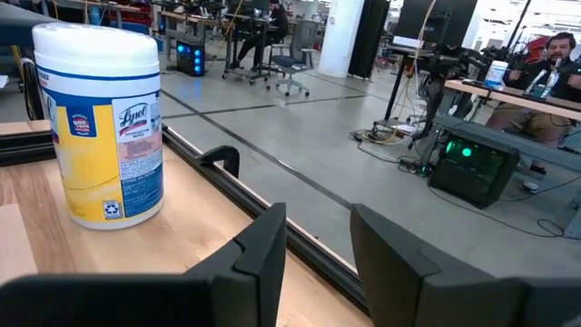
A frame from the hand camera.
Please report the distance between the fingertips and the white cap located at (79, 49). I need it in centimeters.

The distance from the fingertips to the white cap located at (79, 49) is 27.2 centimeters.

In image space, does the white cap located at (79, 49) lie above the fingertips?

Yes.

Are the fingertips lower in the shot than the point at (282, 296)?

No.

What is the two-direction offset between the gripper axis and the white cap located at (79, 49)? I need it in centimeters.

To center the white cap located at (79, 49) on the tool axis, the gripper moves 19.6 centimeters to the left and 6.0 centimeters up.

